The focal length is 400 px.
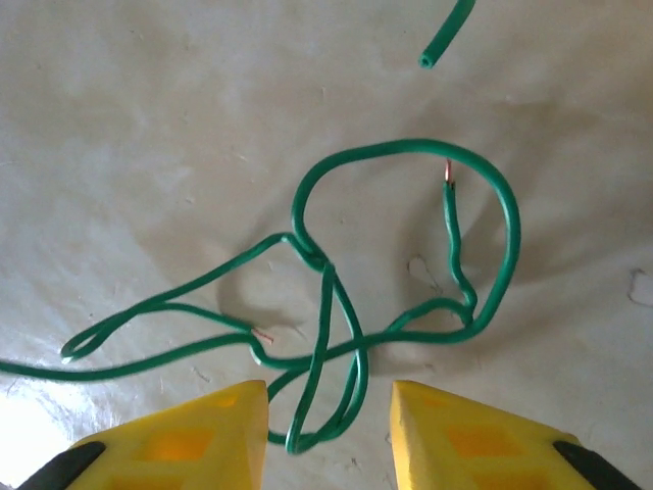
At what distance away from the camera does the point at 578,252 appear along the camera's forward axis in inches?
3.72

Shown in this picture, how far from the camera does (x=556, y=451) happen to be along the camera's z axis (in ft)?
0.201

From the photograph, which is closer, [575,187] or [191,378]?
[575,187]

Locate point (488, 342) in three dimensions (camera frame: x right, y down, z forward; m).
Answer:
(0.043, 0.025, 0.106)

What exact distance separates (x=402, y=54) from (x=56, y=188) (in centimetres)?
12.5

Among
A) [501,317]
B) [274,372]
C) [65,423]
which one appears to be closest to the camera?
[501,317]

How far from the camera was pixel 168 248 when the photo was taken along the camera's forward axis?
0.432 feet

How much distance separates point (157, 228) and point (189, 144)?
0.030 meters

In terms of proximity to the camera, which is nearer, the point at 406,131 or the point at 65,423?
the point at 406,131

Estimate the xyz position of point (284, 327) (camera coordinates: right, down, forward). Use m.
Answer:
(-0.013, 0.024, 0.125)

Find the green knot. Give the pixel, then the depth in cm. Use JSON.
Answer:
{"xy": [328, 267], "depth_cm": 11.4}

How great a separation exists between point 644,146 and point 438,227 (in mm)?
47

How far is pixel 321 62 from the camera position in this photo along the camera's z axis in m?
0.102

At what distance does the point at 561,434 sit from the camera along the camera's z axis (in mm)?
66

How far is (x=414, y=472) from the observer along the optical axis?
72mm

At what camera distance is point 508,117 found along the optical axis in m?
0.092

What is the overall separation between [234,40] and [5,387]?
0.182 meters

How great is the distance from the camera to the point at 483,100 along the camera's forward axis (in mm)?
93
